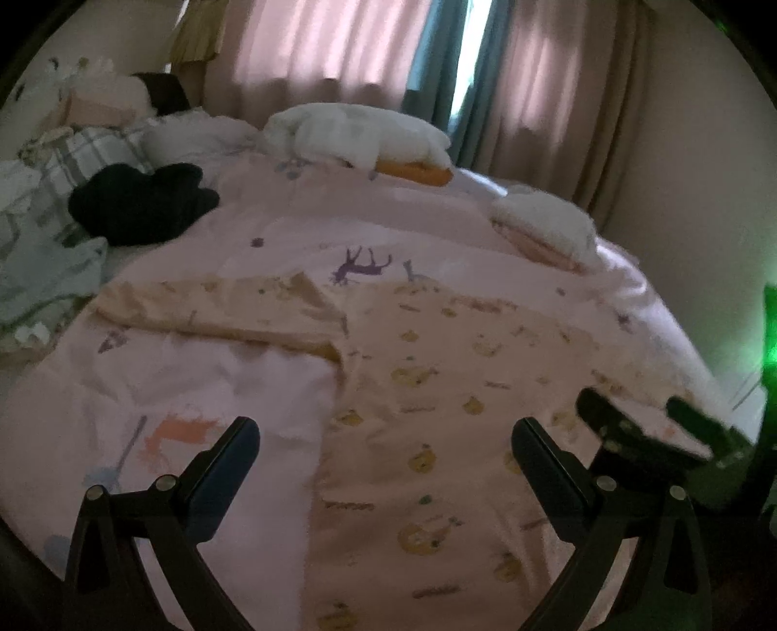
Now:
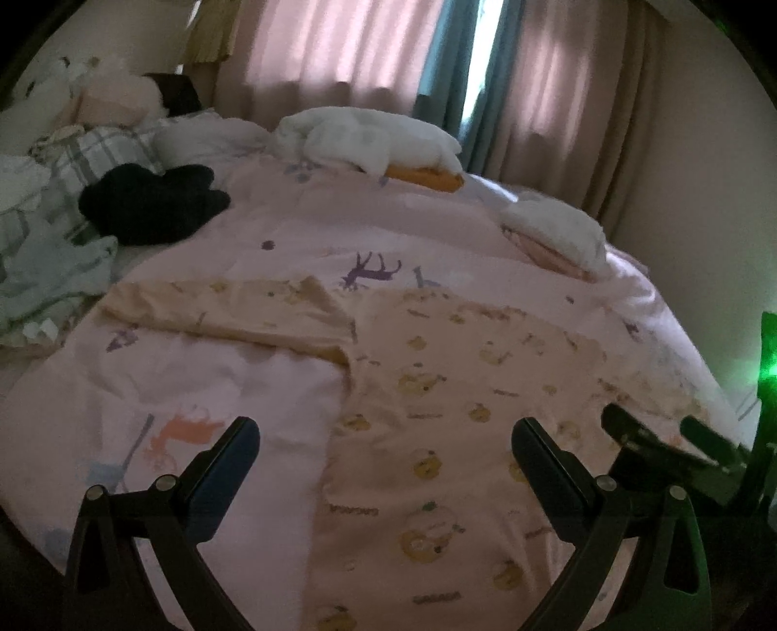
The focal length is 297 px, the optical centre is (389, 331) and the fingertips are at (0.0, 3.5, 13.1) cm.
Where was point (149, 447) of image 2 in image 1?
[143, 448]
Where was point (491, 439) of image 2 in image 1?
[485, 431]
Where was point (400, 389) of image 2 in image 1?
[393, 383]
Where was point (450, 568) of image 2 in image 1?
[448, 561]
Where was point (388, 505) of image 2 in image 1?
[384, 500]
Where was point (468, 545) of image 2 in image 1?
[465, 538]
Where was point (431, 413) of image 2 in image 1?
[424, 406]
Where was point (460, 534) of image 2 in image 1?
[457, 527]
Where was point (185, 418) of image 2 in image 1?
[178, 418]
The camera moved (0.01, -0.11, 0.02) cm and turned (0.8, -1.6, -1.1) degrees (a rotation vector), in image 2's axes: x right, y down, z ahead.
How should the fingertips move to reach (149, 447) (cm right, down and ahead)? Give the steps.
Match in image 1: (143, 448)
Lens distortion: too large to triangulate
Estimated depth ≈ 16.3 cm
Right of the camera ≈ -18.8 cm
Down from the camera ≈ 9.1 cm
From the fingertips = (right, down, depth) - fingertips = (-18.8, 9.1, 16.3) - (0.0, 3.5, 13.1) = (-18.8, 5.6, 3.2) cm
Would closing now pinch that exact spot? no
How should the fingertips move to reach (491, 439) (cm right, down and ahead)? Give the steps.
Match in image 1: (485, 431)
Lens distortion: small
Without the rotation = (485, 431) rotated by (-0.8, 1.6, 1.1) degrees = (493, 439)
Shift in x = 493 - 491 = 2 px, too small to triangulate
Estimated depth ≈ 24.3 cm
Right of the camera ≈ 9.1 cm
Down from the camera ≈ 9.6 cm
From the fingertips = (right, down, depth) - fingertips = (9.1, 9.6, 24.3) - (0.0, 3.5, 13.1) = (9.1, 6.1, 11.2) cm
Would closing now pinch that exact spot? no
